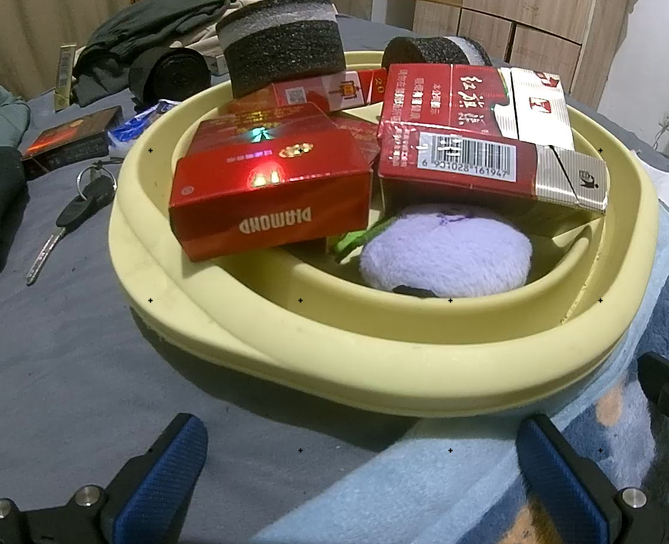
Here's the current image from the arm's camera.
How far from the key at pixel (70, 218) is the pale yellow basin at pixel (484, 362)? 217 millimeters
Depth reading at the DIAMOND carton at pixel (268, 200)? 87 millimeters
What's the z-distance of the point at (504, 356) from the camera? 71 millimeters
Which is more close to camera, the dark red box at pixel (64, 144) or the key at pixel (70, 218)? the key
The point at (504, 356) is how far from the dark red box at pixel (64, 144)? 315 millimeters
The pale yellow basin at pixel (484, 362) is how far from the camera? 70 millimeters
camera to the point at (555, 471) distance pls 68 millimeters
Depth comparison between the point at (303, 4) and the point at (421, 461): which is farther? the point at (303, 4)
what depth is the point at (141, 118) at 238 millimeters
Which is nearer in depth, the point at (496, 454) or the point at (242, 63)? the point at (496, 454)
